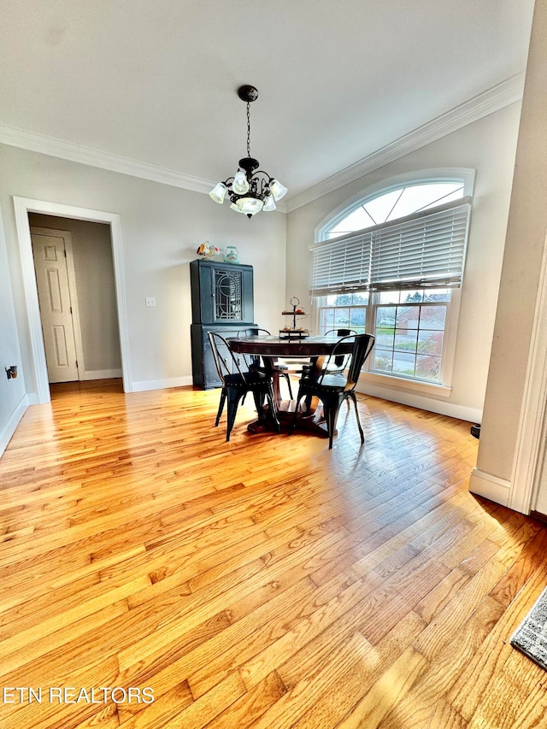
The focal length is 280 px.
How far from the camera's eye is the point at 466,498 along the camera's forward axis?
154cm

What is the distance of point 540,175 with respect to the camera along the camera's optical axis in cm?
129

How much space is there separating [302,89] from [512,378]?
8.68ft

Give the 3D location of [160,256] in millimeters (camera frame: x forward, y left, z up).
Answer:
(3795, 1516, 1442)

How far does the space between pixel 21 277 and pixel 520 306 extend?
435 centimetres

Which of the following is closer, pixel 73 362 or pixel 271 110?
pixel 271 110

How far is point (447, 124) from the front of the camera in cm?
264

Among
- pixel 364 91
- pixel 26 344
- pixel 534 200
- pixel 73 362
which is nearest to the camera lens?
pixel 534 200

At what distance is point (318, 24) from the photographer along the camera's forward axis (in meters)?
1.80

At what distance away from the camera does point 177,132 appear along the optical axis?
9.33 ft

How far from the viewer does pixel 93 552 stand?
1206mm

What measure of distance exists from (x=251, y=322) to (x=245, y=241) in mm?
1278

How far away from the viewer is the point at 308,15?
1.75m

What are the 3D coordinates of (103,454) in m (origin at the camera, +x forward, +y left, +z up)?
(2.05, 1.23, -0.65)

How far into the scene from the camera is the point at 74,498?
5.11 ft

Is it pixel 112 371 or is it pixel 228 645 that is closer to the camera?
pixel 228 645

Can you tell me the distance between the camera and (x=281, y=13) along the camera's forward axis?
173 cm

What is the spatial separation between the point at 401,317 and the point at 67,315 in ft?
15.9

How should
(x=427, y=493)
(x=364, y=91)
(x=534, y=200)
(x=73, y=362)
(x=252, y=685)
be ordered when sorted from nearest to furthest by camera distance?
1. (x=252, y=685)
2. (x=534, y=200)
3. (x=427, y=493)
4. (x=364, y=91)
5. (x=73, y=362)

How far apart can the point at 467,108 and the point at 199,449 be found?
12.0 ft

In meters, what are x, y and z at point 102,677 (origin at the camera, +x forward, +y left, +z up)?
(0.78, 0.47, -0.86)

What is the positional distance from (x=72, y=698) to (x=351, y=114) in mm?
3874

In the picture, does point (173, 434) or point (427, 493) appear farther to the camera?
point (173, 434)
